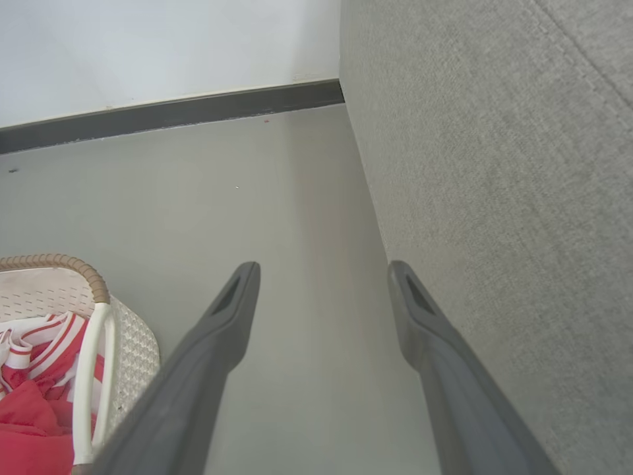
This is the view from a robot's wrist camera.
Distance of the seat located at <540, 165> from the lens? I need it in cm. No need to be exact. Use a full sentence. From the viewpoint of this photo, the seat located at <540, 165> is 12 cm away.
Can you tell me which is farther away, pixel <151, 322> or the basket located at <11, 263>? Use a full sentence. Given pixel <151, 322> and the basket located at <11, 263>, the farther one from the lens is pixel <151, 322>.
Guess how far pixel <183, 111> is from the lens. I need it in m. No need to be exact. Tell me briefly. Pixel <183, 111> appears at a camera distance of 0.58 m.
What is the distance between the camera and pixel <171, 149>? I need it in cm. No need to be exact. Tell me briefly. The depth of pixel <171, 149> is 58 cm.
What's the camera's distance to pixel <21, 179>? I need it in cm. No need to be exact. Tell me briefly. The distance from the camera to pixel <21, 179> is 56 cm.
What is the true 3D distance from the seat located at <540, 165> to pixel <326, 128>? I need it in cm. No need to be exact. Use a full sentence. distance from the seat located at <540, 165> to pixel <326, 128> is roughly 50 cm
